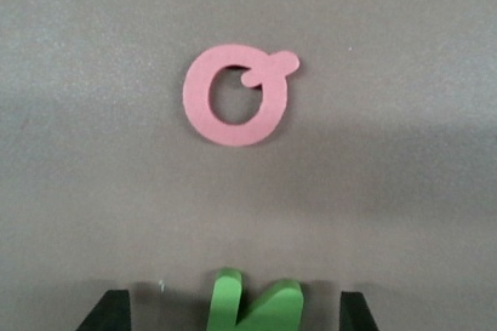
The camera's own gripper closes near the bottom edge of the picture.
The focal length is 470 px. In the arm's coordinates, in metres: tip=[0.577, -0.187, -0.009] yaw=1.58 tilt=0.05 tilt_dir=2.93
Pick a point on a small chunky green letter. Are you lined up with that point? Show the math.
Small chunky green letter: at (253, 320)
Where the gripper would land: (233, 327)
Gap right in the image ≈ 0.007 m
Gap up in the image ≈ 0.007 m
Image right, in the arm's axes = (cos(yaw), sin(yaw)) = (cos(1.58), sin(1.58)) = (-0.009, 1.000)
Image up, in the arm's axes = (-sin(yaw), cos(yaw)) = (-1.000, -0.009)
Move = gap right × image right + gap up × image up = 0.007 × (-0.009, 1.000) + 0.007 × (-1.000, -0.009) = (-0.007, 0.007) m
Target = tip + move = (0.577, -0.187) + (-0.007, 0.007) = (0.570, -0.180) m
Length of the move = √((-0.007)² + 0.007²) = 0.010 m
Lined up (within 0.02 m)? 0.010 < 0.02, so yes
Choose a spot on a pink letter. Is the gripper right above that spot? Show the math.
Pink letter: at (236, 96)
Where the gripper would land: (233, 327)
Gap right in the image ≈ 0.003 m
Gap up in the image ≈ 0.080 m
Image right, in the arm's axes = (cos(yaw), sin(yaw)) = (cos(1.58), sin(1.58)) = (-0.009, 1.000)
Image up, in the arm's axes = (-sin(yaw), cos(yaw)) = (-1.000, -0.009)
Move = gap right × image right + gap up × image up = 0.003 × (-0.009, 1.000) + 0.080 × (-1.000, -0.009) = (-0.080, 0.002) m
Target = tip + move = (0.577, -0.187) + (-0.080, 0.002) = (0.497, -0.185) m
Length of the move = √((-0.080)² + 0.002²) = 0.080 m
Lined up (within 0.02 m)? 0.080 ≥ 0.02, so no
